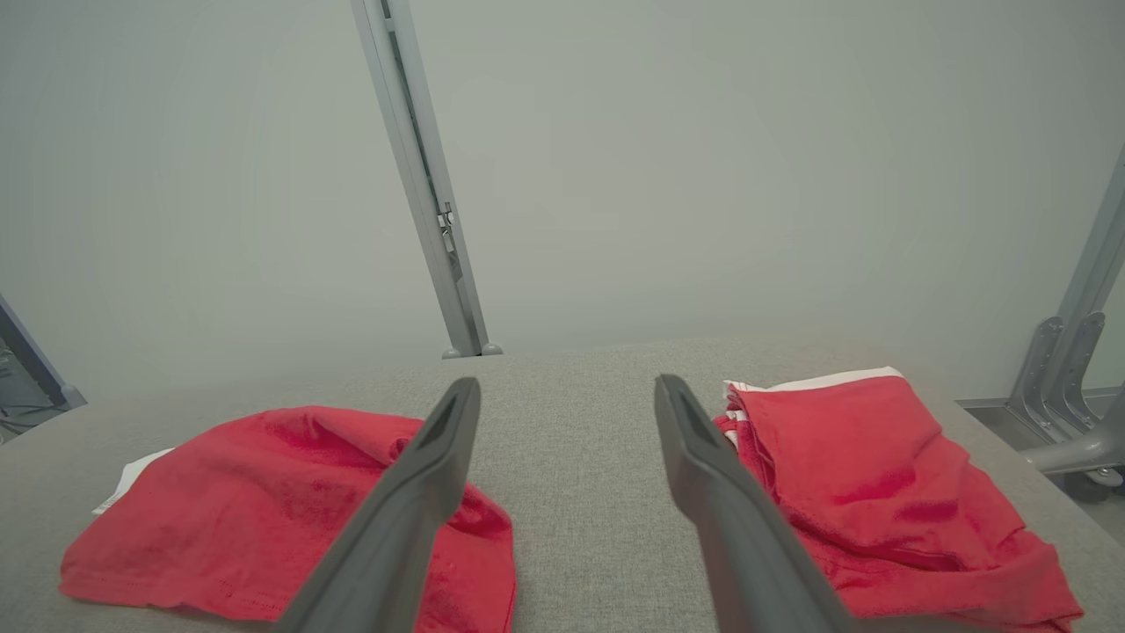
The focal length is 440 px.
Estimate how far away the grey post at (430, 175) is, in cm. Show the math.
True size: about 7.4 cm
Edges: (403, 183), (447, 171)
Size in the image = sqrt((447 - 403)^2 + (183 - 171)^2) = 46 px
Depth = focal length * true size / size in the image = 440 * 7.4 / 46 = 70.8 cm
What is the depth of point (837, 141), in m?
0.591
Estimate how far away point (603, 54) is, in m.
0.576
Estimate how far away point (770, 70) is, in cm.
56.2
